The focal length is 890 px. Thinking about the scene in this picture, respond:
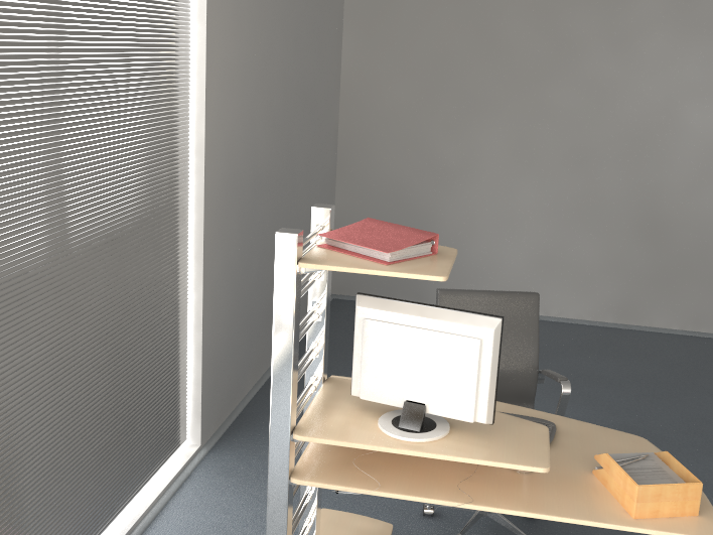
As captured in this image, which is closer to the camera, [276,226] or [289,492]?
[289,492]

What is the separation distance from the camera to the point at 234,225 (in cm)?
490

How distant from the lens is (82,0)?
3163 mm

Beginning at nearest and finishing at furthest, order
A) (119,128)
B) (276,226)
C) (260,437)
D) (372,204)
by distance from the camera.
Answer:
(119,128)
(260,437)
(276,226)
(372,204)

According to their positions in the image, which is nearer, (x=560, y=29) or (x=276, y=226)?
(x=276, y=226)

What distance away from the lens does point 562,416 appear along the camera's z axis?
11.8 feet

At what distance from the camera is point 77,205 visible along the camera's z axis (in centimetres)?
329

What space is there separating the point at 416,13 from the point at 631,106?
183cm

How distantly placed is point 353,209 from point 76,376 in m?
4.27

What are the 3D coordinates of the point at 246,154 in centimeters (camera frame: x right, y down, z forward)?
(-62, -63, 498)

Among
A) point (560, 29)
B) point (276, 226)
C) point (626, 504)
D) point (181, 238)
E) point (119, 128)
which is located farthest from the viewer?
point (560, 29)

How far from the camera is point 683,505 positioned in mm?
2868

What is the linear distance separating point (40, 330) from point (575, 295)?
199 inches

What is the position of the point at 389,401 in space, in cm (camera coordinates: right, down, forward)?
(11, 46, 308)

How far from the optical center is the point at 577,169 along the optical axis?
7034 mm

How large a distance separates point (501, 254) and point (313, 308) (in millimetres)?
4265

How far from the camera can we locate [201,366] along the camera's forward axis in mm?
4612

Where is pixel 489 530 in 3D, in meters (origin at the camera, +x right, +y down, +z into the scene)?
(0.61, 1.21, 4.14)

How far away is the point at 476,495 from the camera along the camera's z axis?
2.95 meters

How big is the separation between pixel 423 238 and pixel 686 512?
3.99 feet

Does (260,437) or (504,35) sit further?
(504,35)

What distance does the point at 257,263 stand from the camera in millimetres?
5408

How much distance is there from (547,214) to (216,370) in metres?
3.41
